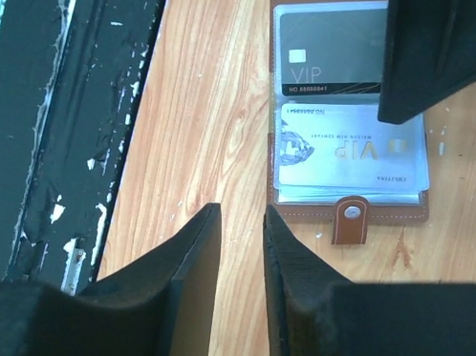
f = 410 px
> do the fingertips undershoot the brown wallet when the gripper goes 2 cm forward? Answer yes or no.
Yes
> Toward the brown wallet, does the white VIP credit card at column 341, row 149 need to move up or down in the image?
Down
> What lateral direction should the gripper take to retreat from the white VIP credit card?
Left
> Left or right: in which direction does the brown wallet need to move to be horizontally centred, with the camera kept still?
Left
